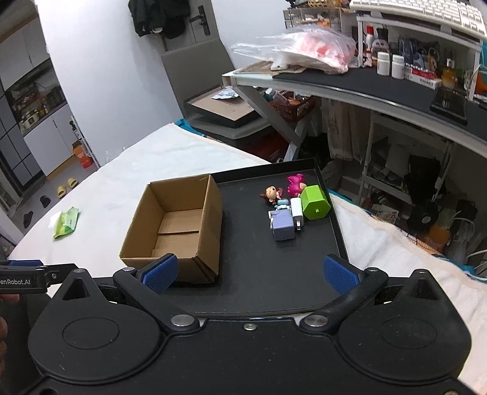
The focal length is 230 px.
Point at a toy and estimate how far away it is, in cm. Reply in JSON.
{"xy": [317, 207], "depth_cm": 40.6}
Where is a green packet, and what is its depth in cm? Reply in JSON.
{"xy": [68, 218], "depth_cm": 54.8}
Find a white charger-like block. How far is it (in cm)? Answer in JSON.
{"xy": [296, 206], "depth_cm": 41.7}
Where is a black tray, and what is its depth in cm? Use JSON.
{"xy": [266, 276], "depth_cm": 36.7}
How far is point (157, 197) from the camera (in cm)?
48.4
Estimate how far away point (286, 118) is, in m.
0.76
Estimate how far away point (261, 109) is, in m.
0.66
